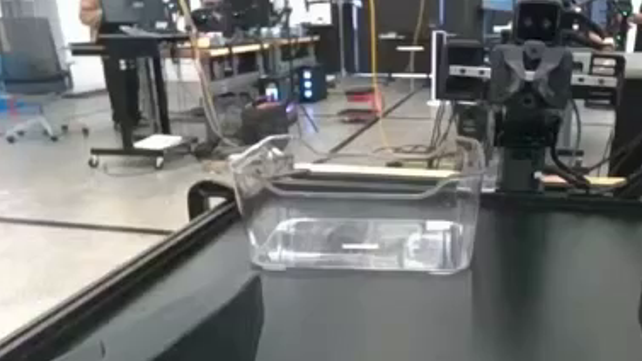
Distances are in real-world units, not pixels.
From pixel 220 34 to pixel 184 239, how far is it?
3.557 m

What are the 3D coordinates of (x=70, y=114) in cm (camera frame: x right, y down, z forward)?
(-217.3, -57.2, 530.9)

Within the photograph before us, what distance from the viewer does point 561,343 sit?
38.2cm

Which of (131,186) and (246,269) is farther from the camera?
(131,186)

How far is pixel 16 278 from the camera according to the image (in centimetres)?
244.3

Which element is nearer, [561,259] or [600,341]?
[600,341]

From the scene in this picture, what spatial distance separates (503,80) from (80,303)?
424mm

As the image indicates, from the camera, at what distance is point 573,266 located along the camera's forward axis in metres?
0.500

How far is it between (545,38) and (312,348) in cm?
36.7

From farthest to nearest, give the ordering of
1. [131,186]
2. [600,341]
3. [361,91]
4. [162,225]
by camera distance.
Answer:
[361,91] > [131,186] > [162,225] > [600,341]

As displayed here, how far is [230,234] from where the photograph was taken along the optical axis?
0.676 meters

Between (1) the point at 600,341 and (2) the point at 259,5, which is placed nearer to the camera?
(1) the point at 600,341

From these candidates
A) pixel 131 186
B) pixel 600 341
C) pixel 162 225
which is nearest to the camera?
pixel 600 341

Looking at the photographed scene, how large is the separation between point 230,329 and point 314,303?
1.277ft

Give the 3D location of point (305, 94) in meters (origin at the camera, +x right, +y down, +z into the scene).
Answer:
(-0.101, -0.659, 4.357)

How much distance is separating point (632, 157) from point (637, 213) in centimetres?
47.9

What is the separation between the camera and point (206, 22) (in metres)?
4.021

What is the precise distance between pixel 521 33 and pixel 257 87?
12.436ft

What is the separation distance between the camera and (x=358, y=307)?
0.459 m

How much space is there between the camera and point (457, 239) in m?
0.553

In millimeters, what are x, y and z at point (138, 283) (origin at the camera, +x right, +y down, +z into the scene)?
(-171, 99, 557)

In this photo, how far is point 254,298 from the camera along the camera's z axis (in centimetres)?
10.5

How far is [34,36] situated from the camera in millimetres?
4390
